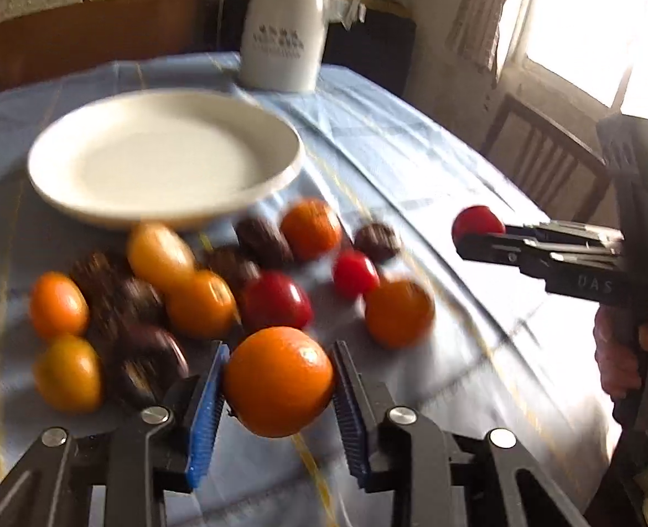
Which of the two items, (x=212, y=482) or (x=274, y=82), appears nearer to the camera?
(x=212, y=482)

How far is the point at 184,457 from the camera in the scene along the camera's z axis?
60mm

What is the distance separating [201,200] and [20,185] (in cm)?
19.8

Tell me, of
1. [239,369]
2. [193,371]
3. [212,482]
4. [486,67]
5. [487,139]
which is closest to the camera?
[239,369]

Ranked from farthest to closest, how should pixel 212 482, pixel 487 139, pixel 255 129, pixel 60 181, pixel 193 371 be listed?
pixel 487 139 → pixel 255 129 → pixel 60 181 → pixel 193 371 → pixel 212 482

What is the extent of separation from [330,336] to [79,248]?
0.620 ft

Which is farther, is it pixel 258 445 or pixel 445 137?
pixel 445 137

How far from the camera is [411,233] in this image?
0.314m

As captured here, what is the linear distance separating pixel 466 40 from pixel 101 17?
1451 mm

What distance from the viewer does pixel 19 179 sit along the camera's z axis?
0.756ft

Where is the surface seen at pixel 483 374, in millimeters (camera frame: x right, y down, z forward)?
(115, 77, 213)

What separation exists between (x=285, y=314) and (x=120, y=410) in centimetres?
10.2

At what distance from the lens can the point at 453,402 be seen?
192mm

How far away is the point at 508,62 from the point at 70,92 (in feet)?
5.426

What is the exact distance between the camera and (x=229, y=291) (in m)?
0.176

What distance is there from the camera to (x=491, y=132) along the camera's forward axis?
0.774 m

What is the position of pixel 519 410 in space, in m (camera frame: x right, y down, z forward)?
(0.142, 0.101, 0.196)

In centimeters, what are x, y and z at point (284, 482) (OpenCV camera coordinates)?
(-1.6, 10.5, 13.8)

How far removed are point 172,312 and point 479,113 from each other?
1667mm

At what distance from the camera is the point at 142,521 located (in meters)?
0.038

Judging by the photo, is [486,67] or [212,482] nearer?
[212,482]

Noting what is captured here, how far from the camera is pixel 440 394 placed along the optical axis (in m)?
0.194

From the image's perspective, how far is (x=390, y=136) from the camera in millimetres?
484
